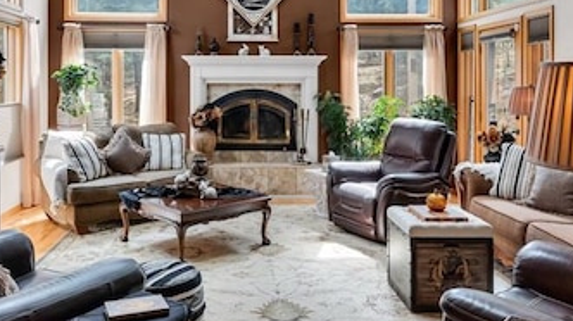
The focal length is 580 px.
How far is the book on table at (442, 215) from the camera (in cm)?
370.1
